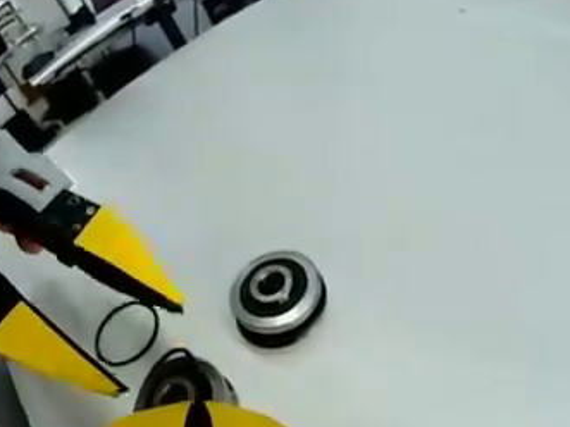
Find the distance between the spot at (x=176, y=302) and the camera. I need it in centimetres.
~12.0 cm
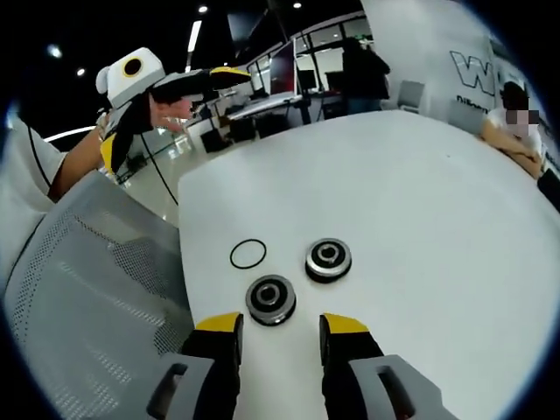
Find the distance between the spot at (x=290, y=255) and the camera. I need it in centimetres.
~19.4 cm
